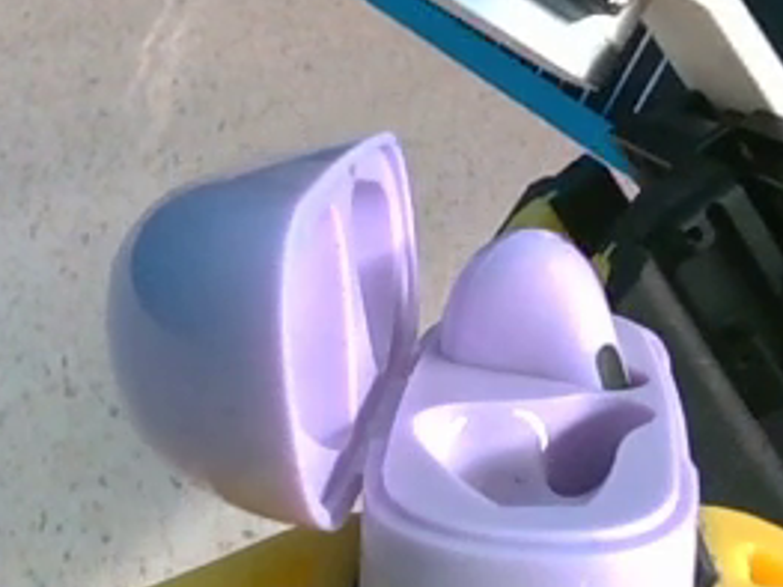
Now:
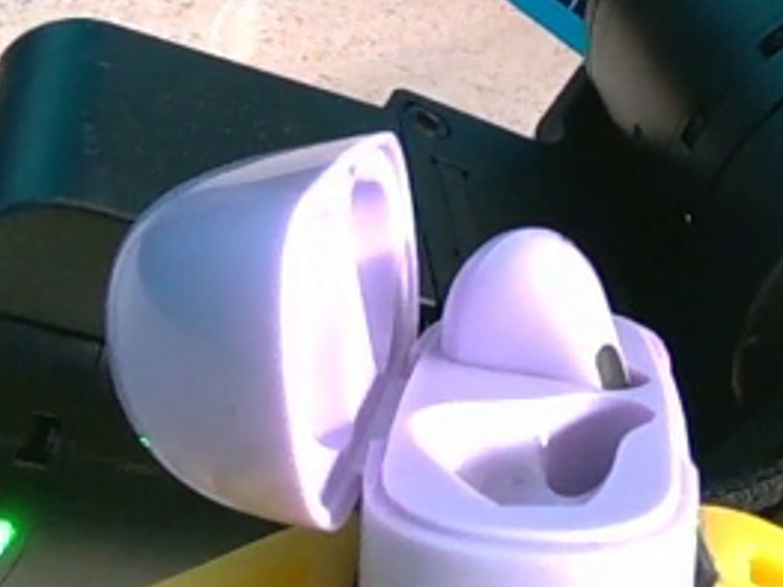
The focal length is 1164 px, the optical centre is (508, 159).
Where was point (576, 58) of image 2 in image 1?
[505, 99]
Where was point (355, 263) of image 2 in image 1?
moved
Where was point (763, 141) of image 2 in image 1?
moved
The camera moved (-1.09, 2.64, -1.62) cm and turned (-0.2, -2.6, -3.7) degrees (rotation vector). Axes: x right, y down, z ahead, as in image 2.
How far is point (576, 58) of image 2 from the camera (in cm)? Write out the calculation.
Match in image 1: (505, 99)
Lens distortion: small
With the camera's turn undone = (505, 99) rotated by (0.2, 2.6, 3.7) degrees = (562, 97)
Parallax in y = 97 - 58 = 39 px
Pixels from centre = 97 - 159 = -62 px
Depth = (focal length × move down - pixels from centre × move ahead) / parallax = (1164 × 2.64 - (-62) × (-1.62)) / 39 = (3072.96 - 100.44) / 39 = 2972.52 / 39 = 76.2 cm
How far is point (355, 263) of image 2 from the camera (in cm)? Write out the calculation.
Match in image 1: it moved, so can't triangulate
Depth ≈ 8.0 cm
